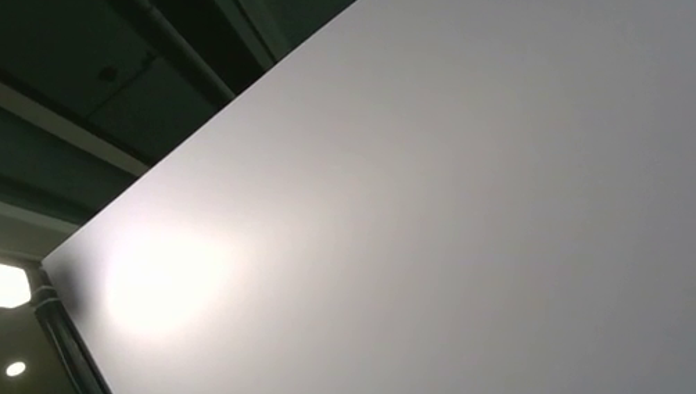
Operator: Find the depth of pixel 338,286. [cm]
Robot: 74.4 cm
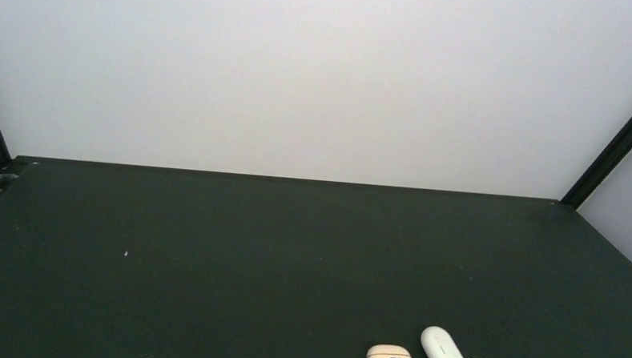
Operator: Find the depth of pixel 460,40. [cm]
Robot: 56.4 cm
